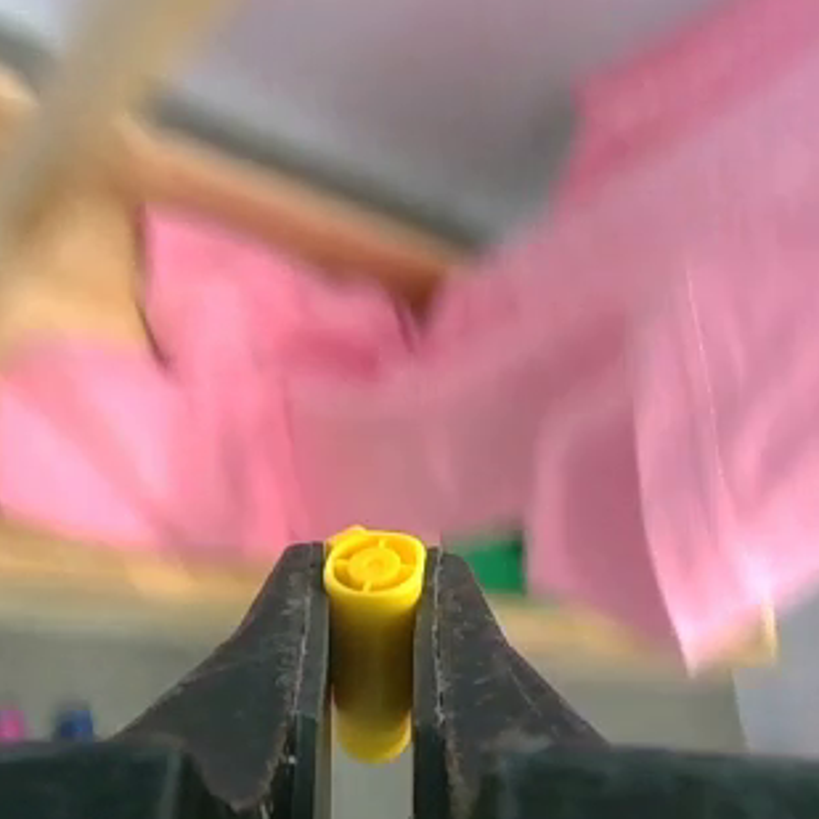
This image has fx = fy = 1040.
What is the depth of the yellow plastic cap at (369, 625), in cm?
13.4
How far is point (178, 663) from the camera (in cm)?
46.3
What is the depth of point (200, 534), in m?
0.475
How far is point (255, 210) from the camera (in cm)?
54.3
